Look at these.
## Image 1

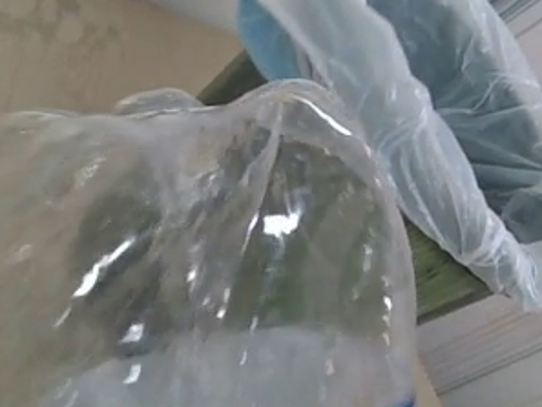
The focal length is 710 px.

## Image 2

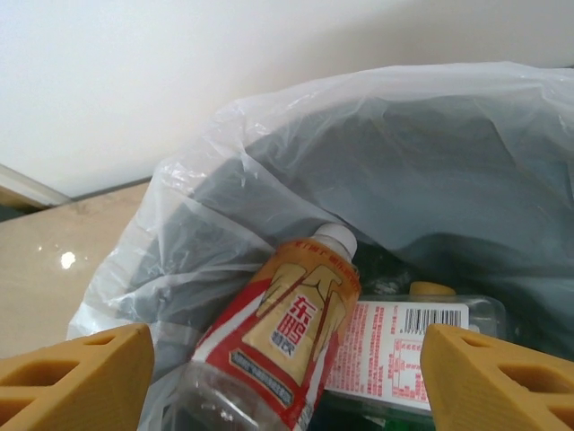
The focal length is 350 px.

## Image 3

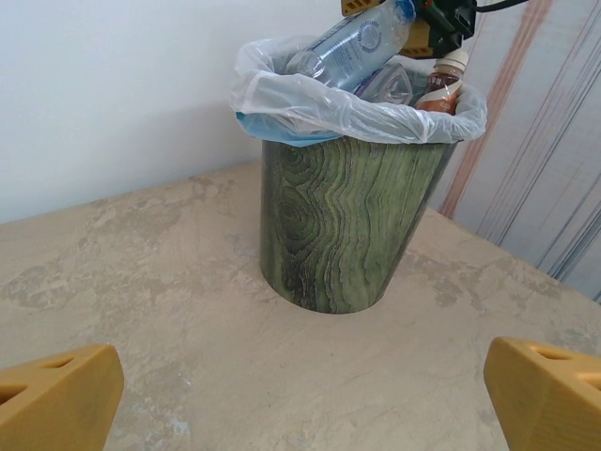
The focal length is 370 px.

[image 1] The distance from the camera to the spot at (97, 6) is 25.7 inches.
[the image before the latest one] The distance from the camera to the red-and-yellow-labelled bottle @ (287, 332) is 6.5 inches.
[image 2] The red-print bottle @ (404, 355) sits 7.2 inches from the camera.
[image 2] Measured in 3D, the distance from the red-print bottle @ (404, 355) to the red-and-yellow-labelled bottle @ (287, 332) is 2.6 inches.
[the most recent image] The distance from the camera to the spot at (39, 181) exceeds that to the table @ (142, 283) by 3.1 inches.
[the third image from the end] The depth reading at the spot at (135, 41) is 26.3 inches.
